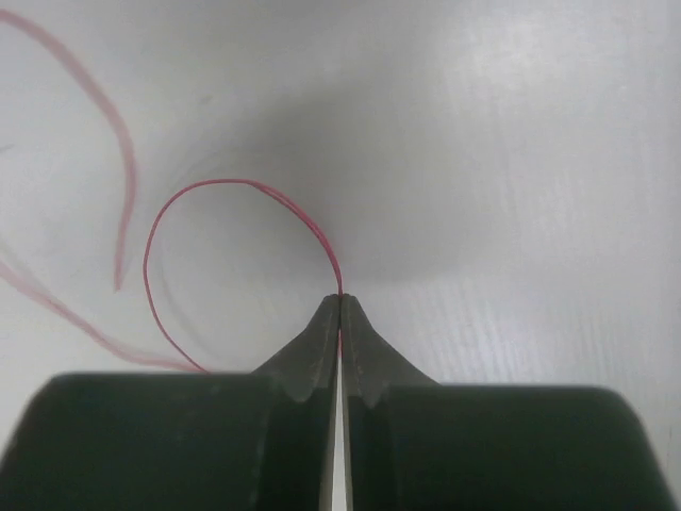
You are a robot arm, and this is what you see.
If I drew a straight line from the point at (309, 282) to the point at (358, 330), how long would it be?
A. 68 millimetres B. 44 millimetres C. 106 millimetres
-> A
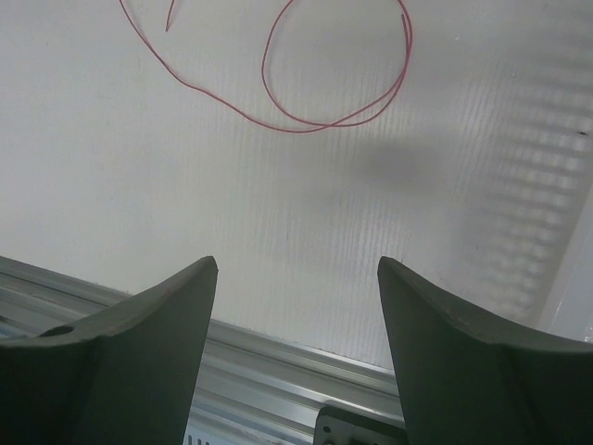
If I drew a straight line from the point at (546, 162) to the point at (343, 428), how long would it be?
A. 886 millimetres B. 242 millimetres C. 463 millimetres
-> B
